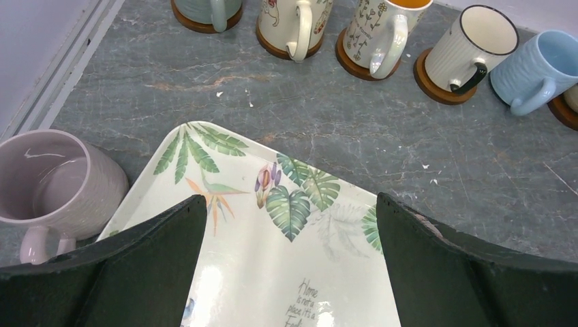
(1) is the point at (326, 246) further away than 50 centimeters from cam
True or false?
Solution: False.
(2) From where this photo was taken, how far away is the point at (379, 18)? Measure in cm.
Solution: Approximately 37.3 centimeters.
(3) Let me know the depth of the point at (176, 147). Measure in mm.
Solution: Approximately 375 millimeters.
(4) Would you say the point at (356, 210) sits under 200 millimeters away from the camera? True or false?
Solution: False.
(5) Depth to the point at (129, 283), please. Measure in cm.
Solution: Approximately 8.0 centimeters.
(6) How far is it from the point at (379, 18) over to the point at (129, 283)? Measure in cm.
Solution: Approximately 39.8 centimeters.
